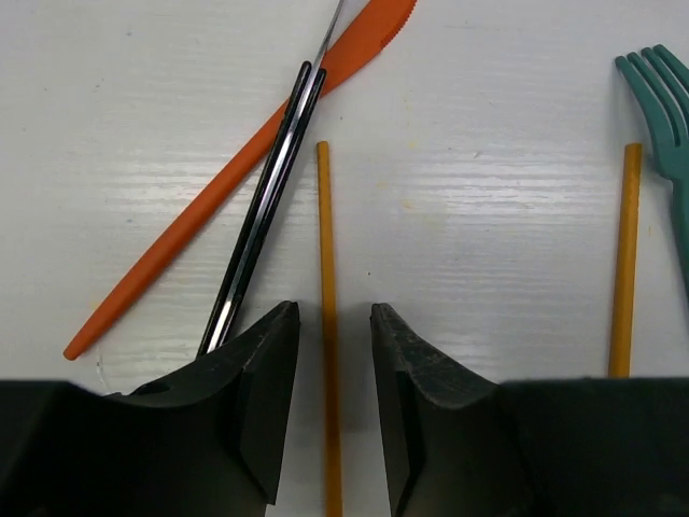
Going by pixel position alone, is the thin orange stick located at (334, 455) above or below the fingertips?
Below
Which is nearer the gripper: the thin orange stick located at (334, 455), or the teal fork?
The thin orange stick
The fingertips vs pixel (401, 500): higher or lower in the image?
Higher
